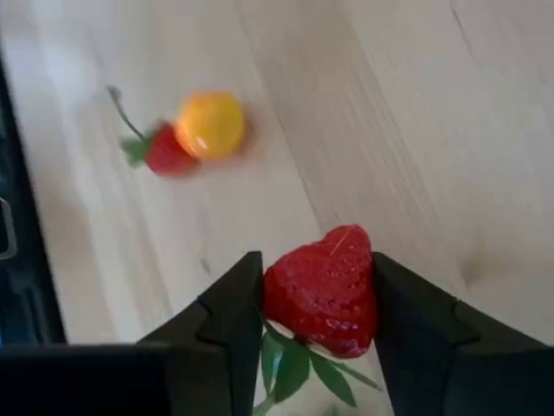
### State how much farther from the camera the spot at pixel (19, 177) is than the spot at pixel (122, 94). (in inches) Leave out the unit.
1.6

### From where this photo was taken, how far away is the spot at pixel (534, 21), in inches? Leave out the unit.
5.2

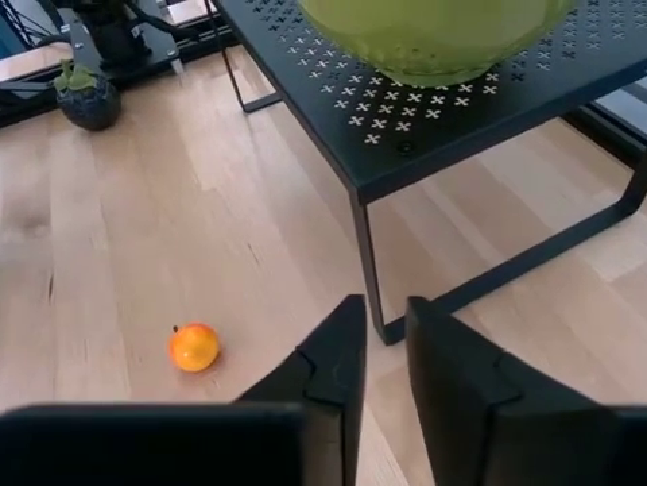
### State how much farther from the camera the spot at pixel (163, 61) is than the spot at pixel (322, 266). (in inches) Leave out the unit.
8.0

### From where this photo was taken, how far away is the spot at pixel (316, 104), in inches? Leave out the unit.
8.6

